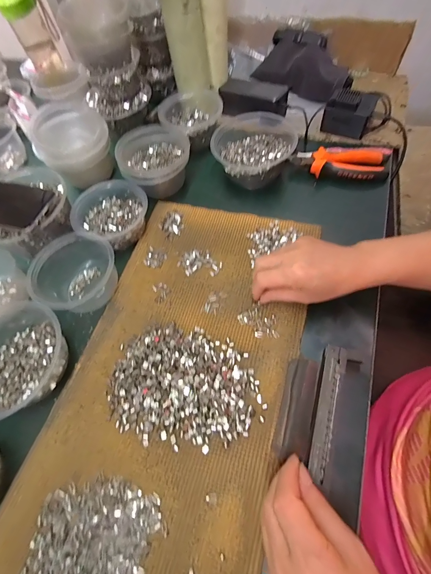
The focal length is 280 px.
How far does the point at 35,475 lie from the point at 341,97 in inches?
27.80

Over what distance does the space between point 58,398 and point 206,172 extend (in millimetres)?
410

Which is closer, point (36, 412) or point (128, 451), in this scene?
point (128, 451)

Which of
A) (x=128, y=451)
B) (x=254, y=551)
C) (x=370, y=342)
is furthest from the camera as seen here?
(x=370, y=342)

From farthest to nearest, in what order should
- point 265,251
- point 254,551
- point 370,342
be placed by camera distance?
point 265,251 → point 370,342 → point 254,551

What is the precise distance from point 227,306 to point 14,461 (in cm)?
31.0

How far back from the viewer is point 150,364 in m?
0.339

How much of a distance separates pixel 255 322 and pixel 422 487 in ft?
0.736

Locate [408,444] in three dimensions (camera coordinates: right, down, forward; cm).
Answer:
(20.7, 16.9, 30.5)

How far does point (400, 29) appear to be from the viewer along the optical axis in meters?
0.530

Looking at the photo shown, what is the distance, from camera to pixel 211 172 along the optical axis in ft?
1.643

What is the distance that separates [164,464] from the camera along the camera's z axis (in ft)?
0.977

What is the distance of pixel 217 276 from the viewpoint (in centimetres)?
40.3

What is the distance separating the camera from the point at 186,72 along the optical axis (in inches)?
20.10

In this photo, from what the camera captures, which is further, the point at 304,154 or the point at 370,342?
the point at 304,154

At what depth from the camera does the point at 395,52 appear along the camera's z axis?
57.2cm

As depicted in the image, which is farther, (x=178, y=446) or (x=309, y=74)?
(x=309, y=74)

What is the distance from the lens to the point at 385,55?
1.905 feet

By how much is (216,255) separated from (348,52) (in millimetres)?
555

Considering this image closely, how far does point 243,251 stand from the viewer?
1.379 ft

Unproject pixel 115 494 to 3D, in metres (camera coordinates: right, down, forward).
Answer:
(-0.100, 0.209, 0.285)

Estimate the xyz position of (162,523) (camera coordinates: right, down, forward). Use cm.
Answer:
(-5.1, 22.8, 27.3)

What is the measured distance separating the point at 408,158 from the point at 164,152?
424 mm
